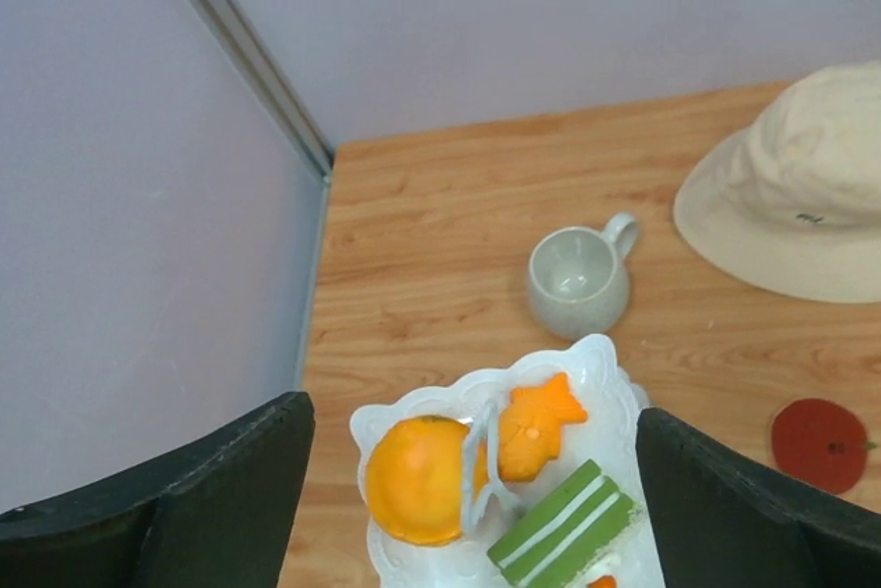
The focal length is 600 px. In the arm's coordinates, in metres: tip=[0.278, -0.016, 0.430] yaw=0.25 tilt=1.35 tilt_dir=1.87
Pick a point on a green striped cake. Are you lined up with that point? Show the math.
Green striped cake: at (563, 531)
Going straight down, the gripper lands at: (538, 516)
Gap right in the picture: about 0.011 m
Gap up in the picture: about -0.007 m
Picture right, in the arm's axes = (cos(yaw), sin(yaw)) = (cos(0.25), sin(0.25)) = (0.969, 0.247)
Picture up, in the arm's axes = (-sin(yaw), cos(yaw)) = (-0.247, 0.969)
Move = gap right * picture right + gap up * picture up = 0.011 * (0.969, 0.247) + (-0.007) * (-0.247, 0.969) = (0.012, -0.004) m
New position = tip + move = (0.278, -0.016) + (0.012, -0.004) = (0.290, -0.020) m
Length of the move = sqrt(0.012^2 + (-0.004)^2) = 0.013 m
Lined up (within 0.02 m)? 0.013 < 0.02, so yes
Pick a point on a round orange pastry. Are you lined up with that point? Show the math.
Round orange pastry: at (418, 480)
Going straight down, the gripper lands at: (538, 516)
Gap right in the picture: about -0.054 m
Gap up in the picture: about 0.016 m
Picture right, in the arm's axes = (cos(yaw), sin(yaw)) = (cos(0.25), sin(0.25)) = (0.969, 0.247)
Picture up, in the arm's axes = (-sin(yaw), cos(yaw)) = (-0.247, 0.969)
Move = gap right * picture right + gap up * picture up = -0.054 * (0.969, 0.247) + 0.016 * (-0.247, 0.969) = (-0.056, 0.002) m
New position = tip + move = (0.278, -0.016) + (-0.056, 0.002) = (0.222, -0.014) m
Length of the move = sqrt((-0.056)^2 + 0.002^2) = 0.056 m
Lined up (within 0.02 m)? 0.056 >= 0.02, so no
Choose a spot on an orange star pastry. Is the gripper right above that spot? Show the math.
Orange star pastry: at (532, 424)
Going straight down, the gripper lands at: (538, 516)
Gap right in the picture: about -0.003 m
Gap up in the picture: about 0.046 m
Picture right, in the arm's axes = (cos(yaw), sin(yaw)) = (cos(0.25), sin(0.25)) = (0.969, 0.247)
Picture up, in the arm's axes = (-sin(yaw), cos(yaw)) = (-0.247, 0.969)
Move = gap right * picture right + gap up * picture up = -0.003 * (0.969, 0.247) + 0.046 * (-0.247, 0.969) = (-0.014, 0.044) m
New position = tip + move = (0.278, -0.016) + (-0.014, 0.044) = (0.264, 0.028) m
Length of the move = sqrt((-0.014)^2 + 0.044^2) = 0.046 m
Lined up (within 0.02 m)? 0.046 >= 0.02, so no
